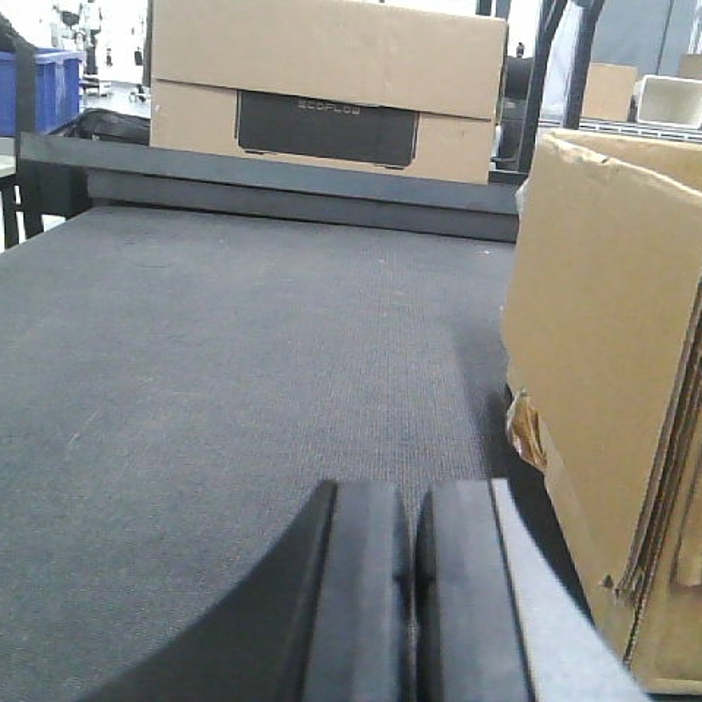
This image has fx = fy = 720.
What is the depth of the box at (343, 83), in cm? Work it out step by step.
Actual span ≈ 46.6 cm
Endpoints: (154, 63), (498, 101)
Span in pixels = √((498 - 154)² + (101 - 63)²) = 346 px
Depth = focal length · actual span / span in pixels = 720 · 46.6 / 346 = 97.0 cm
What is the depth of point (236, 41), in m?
0.96
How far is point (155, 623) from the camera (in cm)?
29.9
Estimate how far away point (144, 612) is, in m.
0.30
